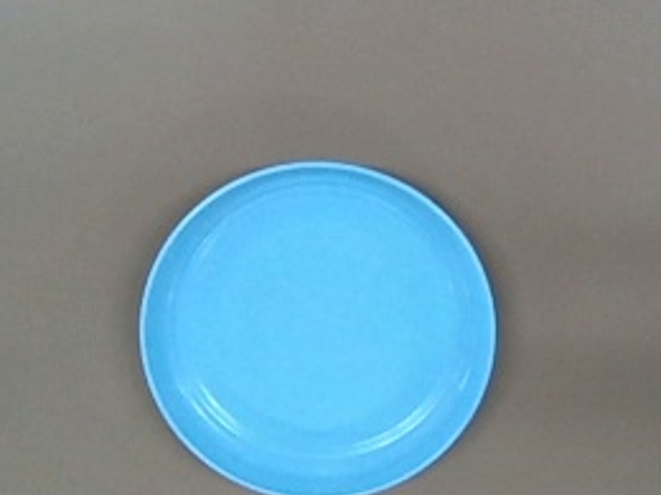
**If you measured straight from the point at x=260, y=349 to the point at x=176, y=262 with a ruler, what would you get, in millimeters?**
70 mm

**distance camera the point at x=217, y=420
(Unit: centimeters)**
58.4 cm

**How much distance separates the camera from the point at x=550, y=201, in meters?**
0.553 m

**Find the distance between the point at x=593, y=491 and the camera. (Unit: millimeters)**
592 mm

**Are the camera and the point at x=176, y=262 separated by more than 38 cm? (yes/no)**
Yes

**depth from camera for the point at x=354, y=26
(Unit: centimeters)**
53.6 cm

